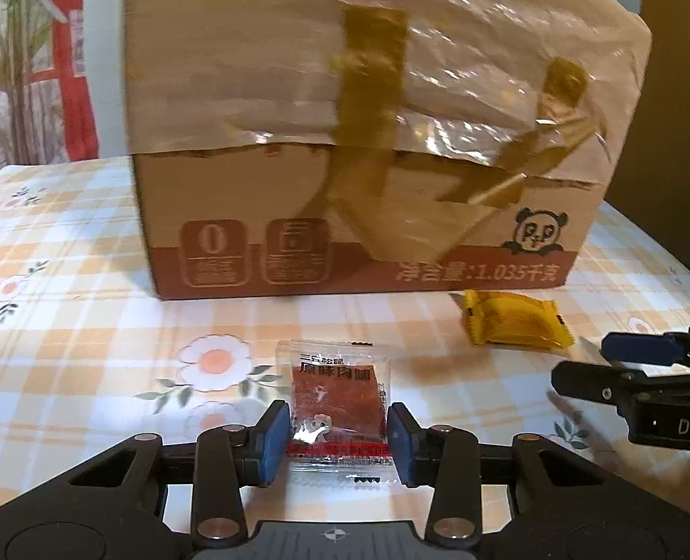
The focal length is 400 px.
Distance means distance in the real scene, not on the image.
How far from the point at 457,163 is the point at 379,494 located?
0.526 feet

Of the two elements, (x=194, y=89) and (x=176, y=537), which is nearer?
(x=176, y=537)

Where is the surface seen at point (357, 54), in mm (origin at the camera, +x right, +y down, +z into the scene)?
(6, -100, 157)

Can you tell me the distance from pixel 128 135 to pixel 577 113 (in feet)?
0.78

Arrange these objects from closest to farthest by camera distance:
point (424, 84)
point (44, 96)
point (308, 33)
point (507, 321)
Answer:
point (308, 33), point (424, 84), point (507, 321), point (44, 96)

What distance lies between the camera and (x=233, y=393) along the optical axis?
6.83 inches

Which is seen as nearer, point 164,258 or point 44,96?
point 164,258

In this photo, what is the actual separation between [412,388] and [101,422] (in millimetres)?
149

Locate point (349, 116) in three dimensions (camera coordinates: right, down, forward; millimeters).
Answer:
(2, -75, 174)

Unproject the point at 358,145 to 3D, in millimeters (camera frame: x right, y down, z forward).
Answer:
(6, -64, 182)

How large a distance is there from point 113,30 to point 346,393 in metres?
1.15

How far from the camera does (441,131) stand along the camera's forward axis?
7.23 inches

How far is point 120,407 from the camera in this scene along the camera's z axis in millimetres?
156

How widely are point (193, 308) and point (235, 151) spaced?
0.307 feet

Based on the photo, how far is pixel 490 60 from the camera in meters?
0.17

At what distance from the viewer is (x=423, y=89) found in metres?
0.17

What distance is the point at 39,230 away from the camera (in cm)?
26.7

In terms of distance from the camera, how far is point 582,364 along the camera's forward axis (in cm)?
17.2

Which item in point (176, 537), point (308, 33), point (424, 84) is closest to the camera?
point (176, 537)

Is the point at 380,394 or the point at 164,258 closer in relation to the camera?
the point at 380,394

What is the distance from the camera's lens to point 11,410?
13.8cm

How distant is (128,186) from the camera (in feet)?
1.12

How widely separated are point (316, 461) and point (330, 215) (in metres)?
0.12
